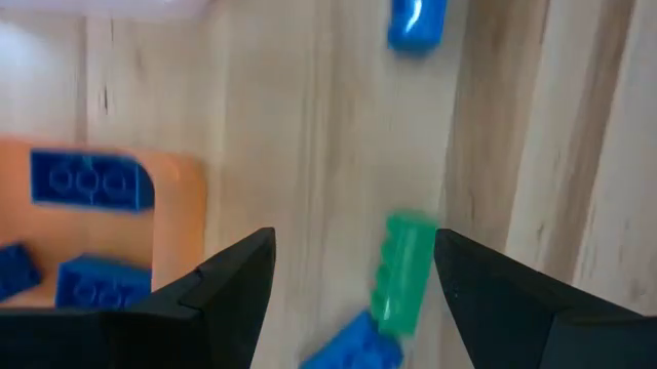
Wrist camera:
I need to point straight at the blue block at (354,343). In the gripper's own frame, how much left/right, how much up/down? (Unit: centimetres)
0.4 to the right, 10.6 down
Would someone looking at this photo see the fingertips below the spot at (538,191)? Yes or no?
yes
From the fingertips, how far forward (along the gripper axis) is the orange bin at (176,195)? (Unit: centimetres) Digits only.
5.8
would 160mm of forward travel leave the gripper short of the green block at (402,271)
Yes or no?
no
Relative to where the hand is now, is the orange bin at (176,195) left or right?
left
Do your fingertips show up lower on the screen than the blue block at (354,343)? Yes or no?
no
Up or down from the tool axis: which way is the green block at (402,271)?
down
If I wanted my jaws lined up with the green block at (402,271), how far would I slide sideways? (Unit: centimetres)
3.1 to the right
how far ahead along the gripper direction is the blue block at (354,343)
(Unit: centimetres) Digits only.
6.3
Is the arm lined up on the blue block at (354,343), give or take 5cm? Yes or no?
no
